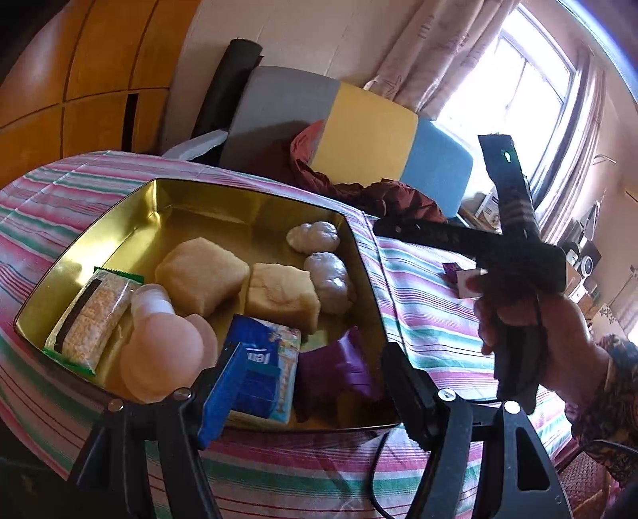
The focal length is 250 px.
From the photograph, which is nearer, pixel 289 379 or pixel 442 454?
pixel 442 454

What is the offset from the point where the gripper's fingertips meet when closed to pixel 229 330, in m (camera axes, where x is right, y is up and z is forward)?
(-0.058, -0.001, 0.033)

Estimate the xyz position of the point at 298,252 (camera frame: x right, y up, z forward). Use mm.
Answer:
(-19, 35, 313)

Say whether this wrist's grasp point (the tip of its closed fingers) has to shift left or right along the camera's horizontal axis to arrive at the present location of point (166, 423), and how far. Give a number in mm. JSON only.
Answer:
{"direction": "left", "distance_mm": 45}

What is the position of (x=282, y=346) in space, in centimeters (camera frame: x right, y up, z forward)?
(-2.1, -4.6, 16.5)

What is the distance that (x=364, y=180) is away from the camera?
37.83 inches

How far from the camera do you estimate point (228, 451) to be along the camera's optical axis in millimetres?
123

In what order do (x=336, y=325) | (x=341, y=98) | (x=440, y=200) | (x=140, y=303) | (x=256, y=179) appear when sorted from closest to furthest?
(x=140, y=303), (x=336, y=325), (x=256, y=179), (x=341, y=98), (x=440, y=200)

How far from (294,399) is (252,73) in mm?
1134

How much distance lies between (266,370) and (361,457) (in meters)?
0.097

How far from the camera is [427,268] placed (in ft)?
1.385

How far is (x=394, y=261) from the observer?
0.397 m

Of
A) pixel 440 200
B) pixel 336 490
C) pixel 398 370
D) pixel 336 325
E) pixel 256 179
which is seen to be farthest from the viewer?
pixel 440 200

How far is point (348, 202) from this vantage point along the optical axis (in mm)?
762

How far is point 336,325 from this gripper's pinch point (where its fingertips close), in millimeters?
108

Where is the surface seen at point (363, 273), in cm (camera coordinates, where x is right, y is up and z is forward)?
(4.7, 0.6, 23.0)

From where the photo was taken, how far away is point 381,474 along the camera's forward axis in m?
0.134

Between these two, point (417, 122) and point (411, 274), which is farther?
point (417, 122)

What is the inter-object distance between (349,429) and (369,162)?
1.013 metres

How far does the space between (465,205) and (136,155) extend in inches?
65.90

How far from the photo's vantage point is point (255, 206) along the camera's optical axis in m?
0.313

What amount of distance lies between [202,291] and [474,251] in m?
0.190

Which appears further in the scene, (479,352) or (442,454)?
(479,352)

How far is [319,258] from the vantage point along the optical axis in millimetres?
255

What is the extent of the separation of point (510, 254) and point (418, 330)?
18.5 cm

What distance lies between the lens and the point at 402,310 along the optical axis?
31.1cm

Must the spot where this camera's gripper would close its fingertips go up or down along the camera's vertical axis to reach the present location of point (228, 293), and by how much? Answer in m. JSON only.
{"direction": "up", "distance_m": 0.024}
